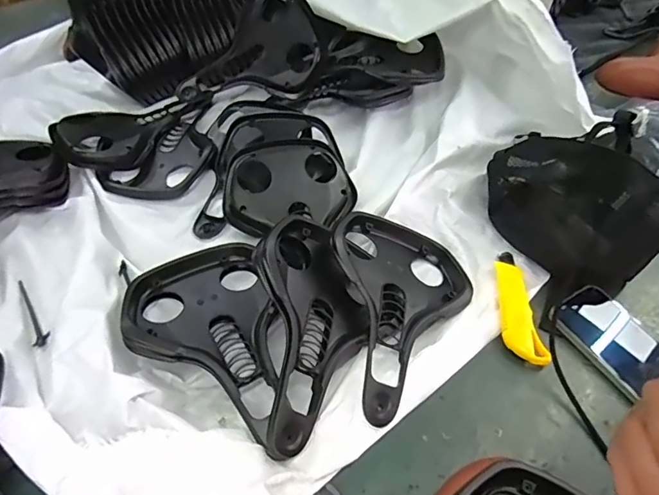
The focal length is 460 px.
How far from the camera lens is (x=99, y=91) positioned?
82.0cm

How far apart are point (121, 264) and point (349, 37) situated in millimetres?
506

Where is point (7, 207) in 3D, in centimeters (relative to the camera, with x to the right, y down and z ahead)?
(-42.1, -5.2, 60.6)

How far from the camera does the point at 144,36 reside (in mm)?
725

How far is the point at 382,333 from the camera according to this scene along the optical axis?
0.491m

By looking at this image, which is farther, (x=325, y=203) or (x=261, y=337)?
(x=325, y=203)

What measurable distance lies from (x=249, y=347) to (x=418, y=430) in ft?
0.620

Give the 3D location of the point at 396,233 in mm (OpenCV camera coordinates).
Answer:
(85, -17, 585)

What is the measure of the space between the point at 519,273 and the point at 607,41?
0.616 m

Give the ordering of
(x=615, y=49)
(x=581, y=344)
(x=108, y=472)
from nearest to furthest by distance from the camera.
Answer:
(x=108, y=472)
(x=581, y=344)
(x=615, y=49)

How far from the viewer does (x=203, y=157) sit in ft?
2.227

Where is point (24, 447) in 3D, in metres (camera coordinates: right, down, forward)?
(-0.276, 0.181, 0.419)

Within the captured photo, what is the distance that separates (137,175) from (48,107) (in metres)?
0.249

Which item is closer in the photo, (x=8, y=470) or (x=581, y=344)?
(x=8, y=470)

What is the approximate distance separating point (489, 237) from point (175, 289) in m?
0.400

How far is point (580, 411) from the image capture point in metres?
0.463

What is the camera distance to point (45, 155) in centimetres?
64.9

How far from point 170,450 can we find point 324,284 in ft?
0.730

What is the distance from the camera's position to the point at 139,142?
2.256 feet

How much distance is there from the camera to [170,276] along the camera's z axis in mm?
530

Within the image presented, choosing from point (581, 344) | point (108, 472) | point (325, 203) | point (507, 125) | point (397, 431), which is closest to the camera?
point (108, 472)

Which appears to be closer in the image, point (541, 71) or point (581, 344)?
point (581, 344)

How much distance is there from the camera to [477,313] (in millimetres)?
528
